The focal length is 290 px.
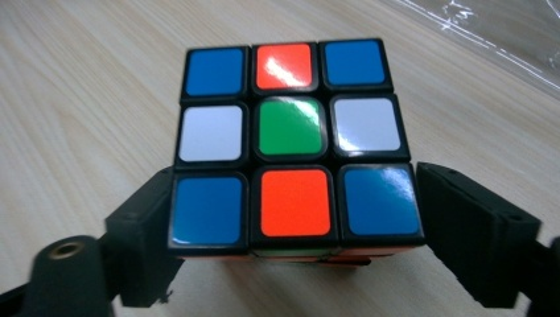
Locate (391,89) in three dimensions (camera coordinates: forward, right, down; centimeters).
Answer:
(6.5, 2.6, -1.6)

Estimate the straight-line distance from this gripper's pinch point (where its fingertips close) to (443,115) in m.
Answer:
0.076

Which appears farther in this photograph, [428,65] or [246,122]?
[428,65]

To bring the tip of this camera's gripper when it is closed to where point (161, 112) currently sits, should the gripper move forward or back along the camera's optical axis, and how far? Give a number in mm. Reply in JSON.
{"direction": "forward", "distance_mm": 28}

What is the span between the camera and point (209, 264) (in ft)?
0.368

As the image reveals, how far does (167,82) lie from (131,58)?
0.092 feet

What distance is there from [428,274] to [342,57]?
88 millimetres

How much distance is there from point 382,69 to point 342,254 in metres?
0.045

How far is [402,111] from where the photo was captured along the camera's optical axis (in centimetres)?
13.5

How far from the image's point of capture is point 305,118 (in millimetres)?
64

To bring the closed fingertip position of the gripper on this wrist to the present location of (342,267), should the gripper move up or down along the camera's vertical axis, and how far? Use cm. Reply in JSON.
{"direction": "down", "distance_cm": 3.5}

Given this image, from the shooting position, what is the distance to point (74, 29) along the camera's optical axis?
166 mm

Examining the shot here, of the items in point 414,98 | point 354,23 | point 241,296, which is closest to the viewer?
point 241,296

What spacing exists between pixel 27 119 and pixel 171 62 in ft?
0.250

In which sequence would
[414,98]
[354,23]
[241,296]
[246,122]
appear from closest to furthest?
1. [246,122]
2. [241,296]
3. [414,98]
4. [354,23]

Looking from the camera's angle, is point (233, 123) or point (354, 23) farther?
point (354, 23)

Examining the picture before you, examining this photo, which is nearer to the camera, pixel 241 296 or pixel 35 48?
pixel 241 296

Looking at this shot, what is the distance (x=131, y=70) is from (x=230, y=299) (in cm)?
12.5

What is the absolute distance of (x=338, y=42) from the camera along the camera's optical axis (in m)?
0.074

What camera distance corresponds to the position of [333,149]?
61mm

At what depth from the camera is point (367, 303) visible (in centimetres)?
10.5

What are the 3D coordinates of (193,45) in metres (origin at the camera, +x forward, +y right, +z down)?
(0.157, -0.047, -0.062)

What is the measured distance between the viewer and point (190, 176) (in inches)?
2.40

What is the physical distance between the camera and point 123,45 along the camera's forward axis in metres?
0.159

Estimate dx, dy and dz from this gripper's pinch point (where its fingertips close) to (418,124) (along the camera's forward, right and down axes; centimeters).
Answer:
(2.0, 5.5, -2.2)

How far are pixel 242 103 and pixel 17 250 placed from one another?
123 mm

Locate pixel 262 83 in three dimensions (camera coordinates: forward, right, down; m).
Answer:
(0.068, -0.004, -0.018)
